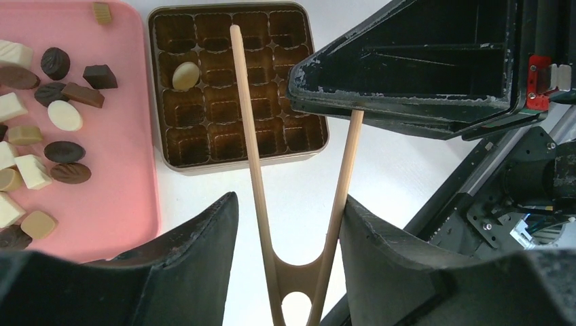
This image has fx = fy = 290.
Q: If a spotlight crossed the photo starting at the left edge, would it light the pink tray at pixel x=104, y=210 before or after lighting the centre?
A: before
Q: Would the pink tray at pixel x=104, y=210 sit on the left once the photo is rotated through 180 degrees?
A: no
